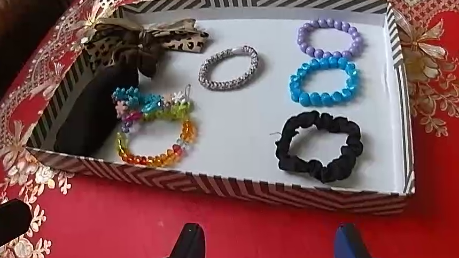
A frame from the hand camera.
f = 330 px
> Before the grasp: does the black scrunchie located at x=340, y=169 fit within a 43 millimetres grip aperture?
no
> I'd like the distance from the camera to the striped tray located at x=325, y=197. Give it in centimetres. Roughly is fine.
20 centimetres
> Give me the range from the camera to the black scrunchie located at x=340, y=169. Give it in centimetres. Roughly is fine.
23 centimetres
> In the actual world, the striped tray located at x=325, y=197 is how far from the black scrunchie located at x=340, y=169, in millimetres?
32 millimetres
